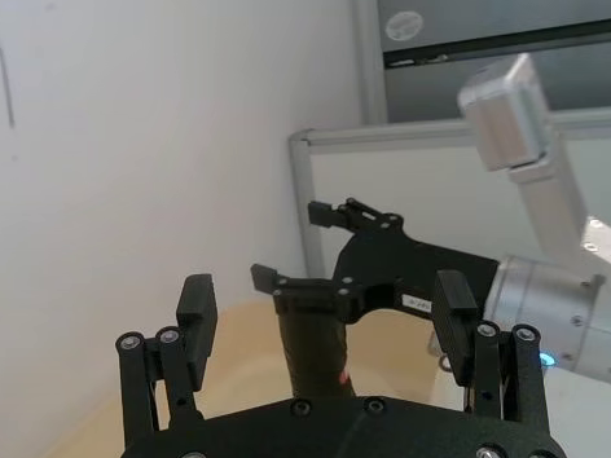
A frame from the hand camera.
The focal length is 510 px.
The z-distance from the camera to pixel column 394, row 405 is 4.7 in.
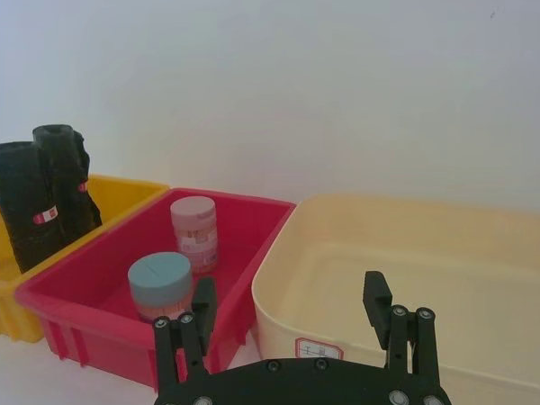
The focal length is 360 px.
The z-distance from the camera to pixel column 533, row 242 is 15.4 in.
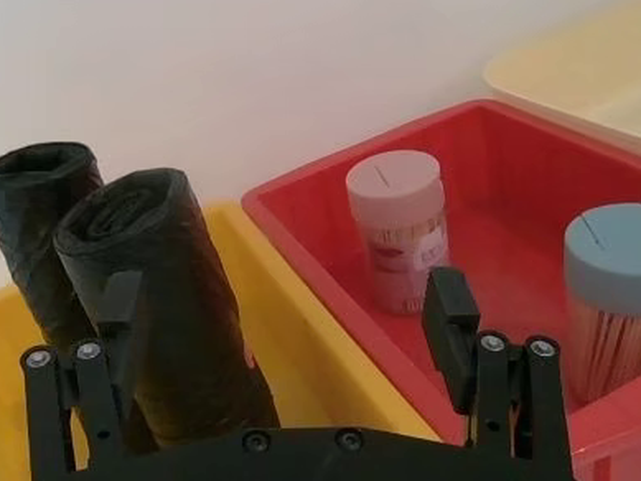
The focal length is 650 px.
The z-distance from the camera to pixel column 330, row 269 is 17.7 in.
